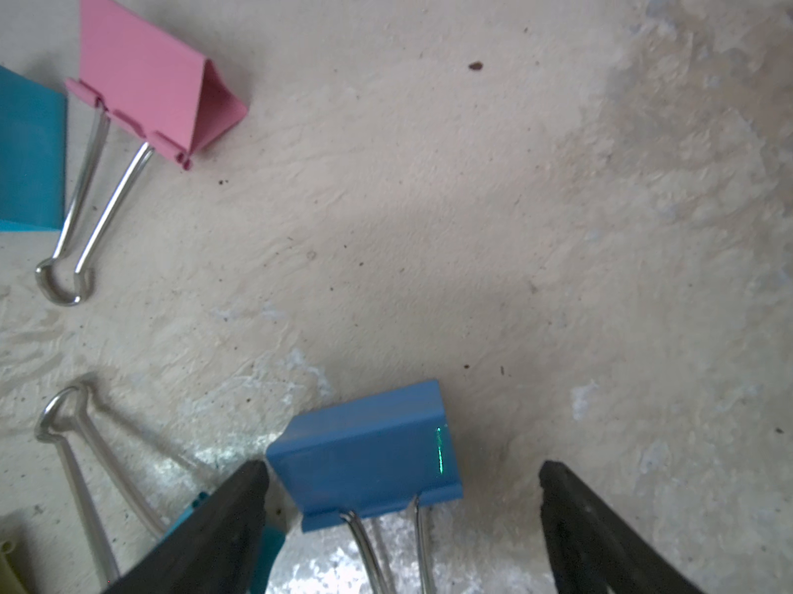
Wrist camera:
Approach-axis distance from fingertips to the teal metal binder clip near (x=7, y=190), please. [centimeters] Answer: 5.3 centimeters
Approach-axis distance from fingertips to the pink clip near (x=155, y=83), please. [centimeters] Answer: 6.2 centimeters
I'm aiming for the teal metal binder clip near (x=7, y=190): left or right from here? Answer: left
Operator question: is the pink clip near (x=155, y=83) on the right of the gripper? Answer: no
